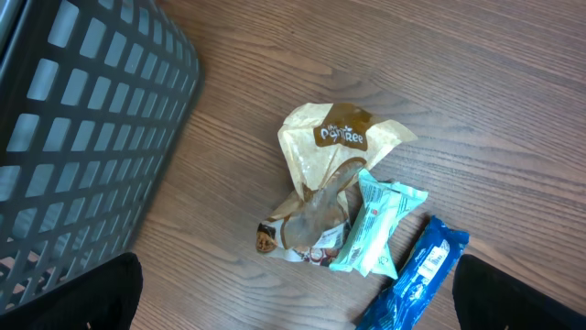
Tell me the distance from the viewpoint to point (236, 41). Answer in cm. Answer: It's roughly 40cm from the lens.
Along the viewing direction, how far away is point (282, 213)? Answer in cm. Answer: 33cm or so.
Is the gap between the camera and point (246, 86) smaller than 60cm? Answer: Yep.
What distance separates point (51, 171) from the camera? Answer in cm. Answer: That's 21cm.
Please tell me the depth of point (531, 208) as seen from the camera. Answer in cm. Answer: It's about 35cm away.
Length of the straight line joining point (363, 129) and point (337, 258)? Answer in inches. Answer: Straight line: 6in.
